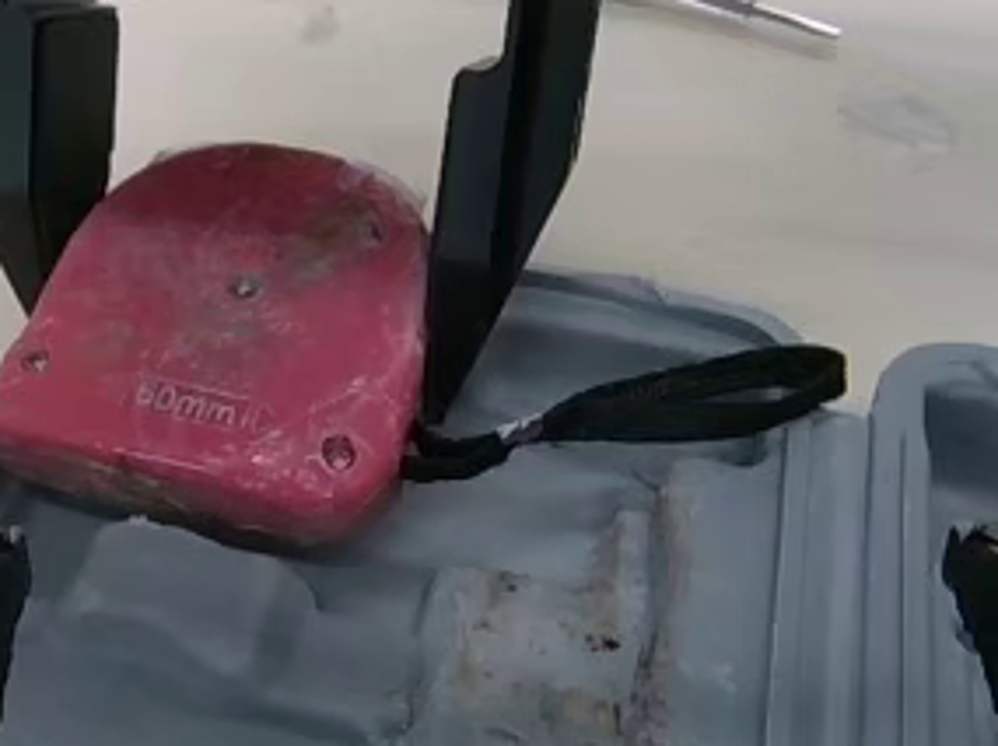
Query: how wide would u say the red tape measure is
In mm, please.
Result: 55 millimeters
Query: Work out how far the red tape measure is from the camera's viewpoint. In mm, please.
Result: 189 millimeters
